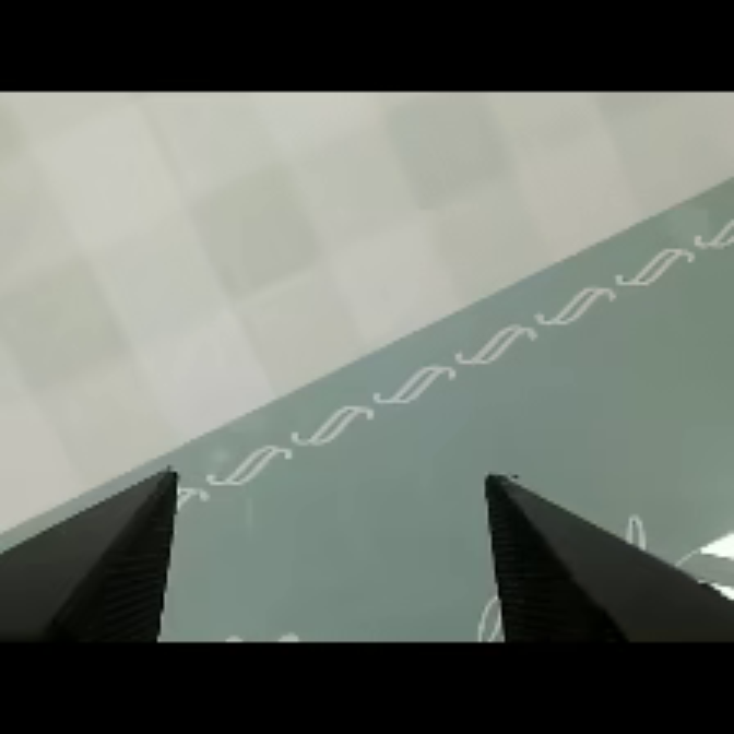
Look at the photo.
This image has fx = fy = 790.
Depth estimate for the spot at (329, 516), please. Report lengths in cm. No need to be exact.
31 cm.
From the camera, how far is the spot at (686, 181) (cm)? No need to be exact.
31 cm.
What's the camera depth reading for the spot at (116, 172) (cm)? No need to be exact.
28 cm.
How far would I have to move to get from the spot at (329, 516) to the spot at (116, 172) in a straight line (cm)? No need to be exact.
15 cm.
